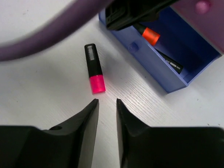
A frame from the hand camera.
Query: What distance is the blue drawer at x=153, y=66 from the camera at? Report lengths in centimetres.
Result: 26.4 cm
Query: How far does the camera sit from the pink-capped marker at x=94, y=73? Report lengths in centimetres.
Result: 28.2 cm
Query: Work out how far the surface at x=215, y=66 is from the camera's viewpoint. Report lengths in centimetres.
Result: 30.5 cm
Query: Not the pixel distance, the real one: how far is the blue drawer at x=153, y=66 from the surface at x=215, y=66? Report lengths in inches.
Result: 6.0 in
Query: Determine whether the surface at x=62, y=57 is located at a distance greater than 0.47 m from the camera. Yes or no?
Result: no
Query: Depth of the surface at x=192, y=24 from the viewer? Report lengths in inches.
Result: 9.2 in
